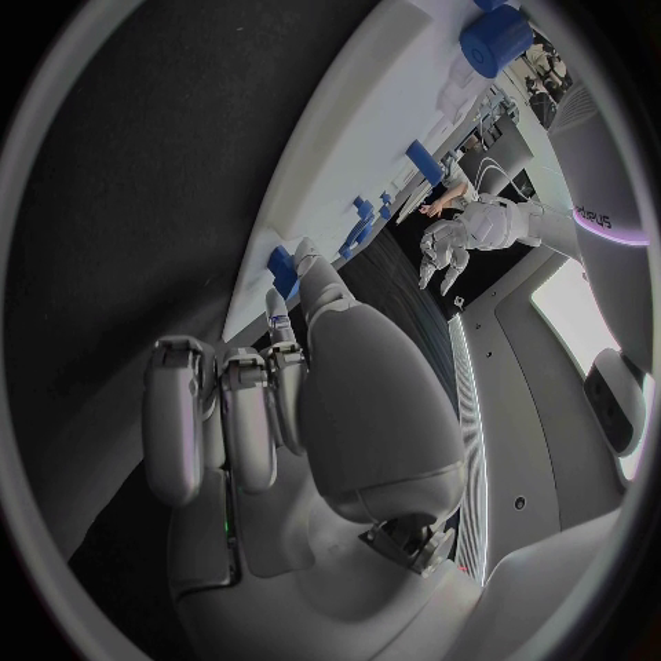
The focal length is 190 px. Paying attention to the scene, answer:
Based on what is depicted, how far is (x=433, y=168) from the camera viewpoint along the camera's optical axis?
125 mm

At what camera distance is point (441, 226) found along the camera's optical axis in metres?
0.378

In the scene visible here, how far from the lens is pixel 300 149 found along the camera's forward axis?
67 millimetres

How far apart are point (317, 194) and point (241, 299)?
0.091 metres

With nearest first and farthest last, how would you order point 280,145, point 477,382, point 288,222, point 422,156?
point 280,145
point 288,222
point 422,156
point 477,382

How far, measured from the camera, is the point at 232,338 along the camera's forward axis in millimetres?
199

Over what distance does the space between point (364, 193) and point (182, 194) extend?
147 mm

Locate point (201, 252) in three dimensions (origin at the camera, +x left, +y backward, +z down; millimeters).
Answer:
(61, -77, -31)

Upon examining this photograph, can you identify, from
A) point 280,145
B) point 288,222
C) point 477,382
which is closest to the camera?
point 280,145

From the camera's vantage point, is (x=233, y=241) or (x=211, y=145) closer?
(x=211, y=145)

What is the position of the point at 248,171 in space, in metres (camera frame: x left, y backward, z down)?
(0.033, -0.066, -0.055)

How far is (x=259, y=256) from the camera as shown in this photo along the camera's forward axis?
0.116 m

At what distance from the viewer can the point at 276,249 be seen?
12.4 cm

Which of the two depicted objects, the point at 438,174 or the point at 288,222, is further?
the point at 438,174

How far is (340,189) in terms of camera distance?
0.104 m

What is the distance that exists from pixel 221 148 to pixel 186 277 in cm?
5.4

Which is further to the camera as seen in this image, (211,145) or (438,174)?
(438,174)

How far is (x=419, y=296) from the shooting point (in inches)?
88.75

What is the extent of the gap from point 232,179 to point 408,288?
7.774 feet

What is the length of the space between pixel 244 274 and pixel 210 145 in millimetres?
79

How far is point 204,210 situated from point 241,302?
0.089m

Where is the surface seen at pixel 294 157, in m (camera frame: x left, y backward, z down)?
(0.014, -0.070, -0.063)

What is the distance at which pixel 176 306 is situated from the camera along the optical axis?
8.4cm
